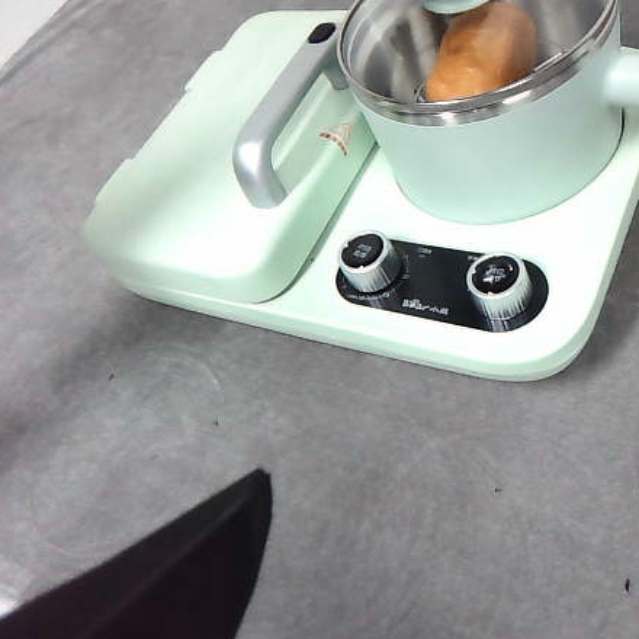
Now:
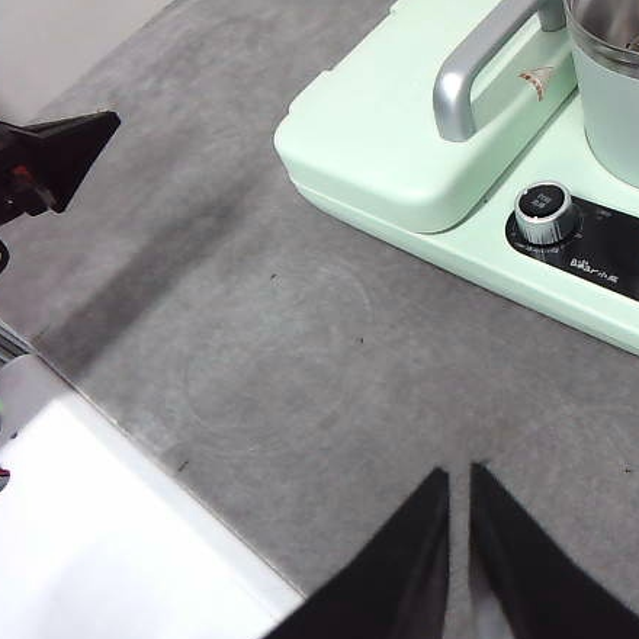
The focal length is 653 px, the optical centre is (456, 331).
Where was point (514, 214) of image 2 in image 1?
[340, 267]
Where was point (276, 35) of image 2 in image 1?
[78, 129]
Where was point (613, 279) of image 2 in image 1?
[444, 311]
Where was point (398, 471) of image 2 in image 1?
[276, 549]
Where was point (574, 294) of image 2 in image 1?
[412, 333]
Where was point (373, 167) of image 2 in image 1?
[190, 248]
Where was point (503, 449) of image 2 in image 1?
[378, 499]
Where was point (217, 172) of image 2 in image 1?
[34, 280]
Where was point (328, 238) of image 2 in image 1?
[165, 326]
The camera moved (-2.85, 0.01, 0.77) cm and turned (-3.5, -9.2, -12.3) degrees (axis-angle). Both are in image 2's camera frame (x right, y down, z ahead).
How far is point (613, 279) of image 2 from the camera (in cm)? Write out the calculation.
Match in image 1: (444, 311)
Lens distortion: small
With the camera's turn undone = (444, 311) rotated by (3.5, 9.2, 12.3) degrees = (558, 280)
Parallax in x = 558 - 613 = -55 px
Pixels from centre = 558 - 456 = 102 px
Depth = (focal length × move right - pixels from centre × move ahead) / parallax = (653 × (-2.85) - 102 × 0.77) / (-55) = (-1861.05 - 78.54) / (-55) = -1939.59 / (-55) = 35.3 cm
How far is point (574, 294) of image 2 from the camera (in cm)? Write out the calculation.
Match in image 1: (412, 333)
Lens distortion: small
With the camera's turn undone = (412, 333) rotated by (3.5, 9.2, 12.3) degrees = (521, 295)
Parallax in x = 521 - 574 = -53 px
Pixels from centre = 521 - 456 = 65 px
Depth = (focal length × move right - pixels from centre × move ahead) / parallax = (653 × (-2.85) - 65 × 0.77) / (-53) = (-1861.05 - 50.05) / (-53) = -1911.1 / (-53) = 36.1 cm
